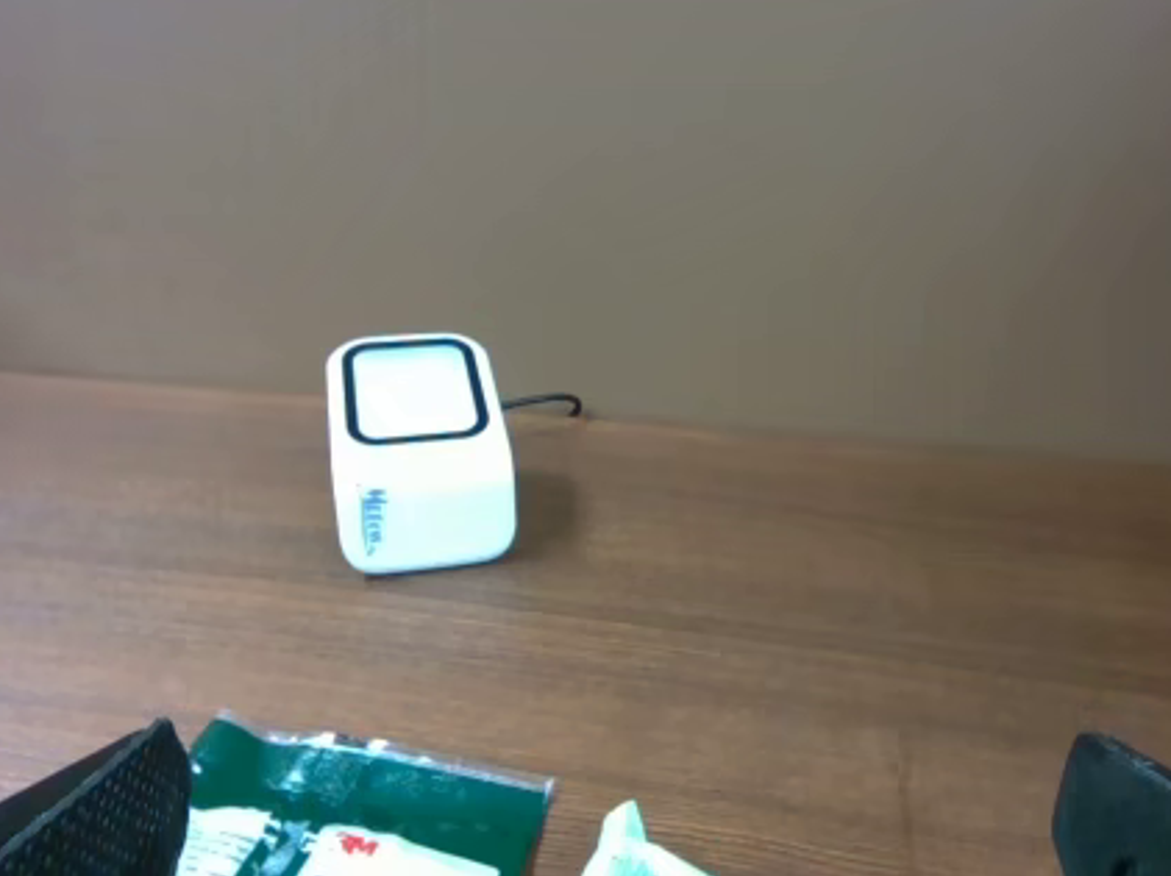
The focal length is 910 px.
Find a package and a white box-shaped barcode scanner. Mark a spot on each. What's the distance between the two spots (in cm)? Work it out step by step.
Package: pixel (362, 841), depth ≈ 29.4 cm
White box-shaped barcode scanner: pixel (418, 432), depth ≈ 45.4 cm
Gap across the image ≈ 13.7 cm
Depth gap = 45.4 − 29.4 = 16.0 cm
Total distance = √(gap across the image² + depth gap²) = √(13.7² + 16.0²) = 21.1 cm
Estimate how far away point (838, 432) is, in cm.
62.0
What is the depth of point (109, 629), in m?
0.408
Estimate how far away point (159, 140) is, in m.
0.594
